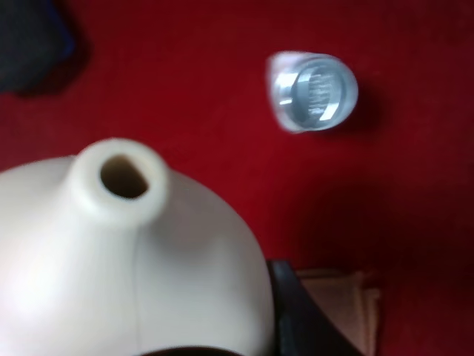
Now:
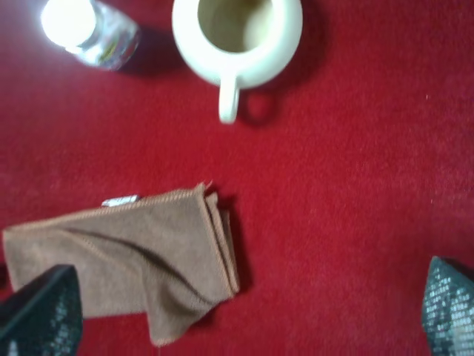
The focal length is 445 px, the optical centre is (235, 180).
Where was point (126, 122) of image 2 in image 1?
[280, 181]
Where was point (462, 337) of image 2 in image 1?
out of view
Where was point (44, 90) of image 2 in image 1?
[189, 129]
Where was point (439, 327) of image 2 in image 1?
out of view
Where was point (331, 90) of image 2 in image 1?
out of view
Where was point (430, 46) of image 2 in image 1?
out of view
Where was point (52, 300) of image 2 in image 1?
on the gripper
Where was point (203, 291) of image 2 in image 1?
out of view
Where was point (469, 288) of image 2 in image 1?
out of view
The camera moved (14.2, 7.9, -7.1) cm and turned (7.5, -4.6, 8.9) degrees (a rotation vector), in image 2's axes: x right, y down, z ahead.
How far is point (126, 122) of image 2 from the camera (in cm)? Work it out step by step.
Same point in image 1: (280, 181)
Lens distortion: small
With the camera's turn undone = (280, 181) rotated by (-7.5, 4.6, -8.9) degrees = (321, 230)
Disparity in x = 321 - 126 = 195 px
Pixels from centre = 321 - 235 = 86 px
Depth = (focal length * move right - pixels from centre * move ahead) / disparity = (445 * 14.2 - 86 * (-7.1)) / 195 = (6319 - (-610.6)) / 195 = 6929.6 / 195 = 35.5 cm
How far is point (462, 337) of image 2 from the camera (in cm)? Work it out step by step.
Same point in image 1: out of view, so can't triangulate
Depth ≈ 9.8 cm
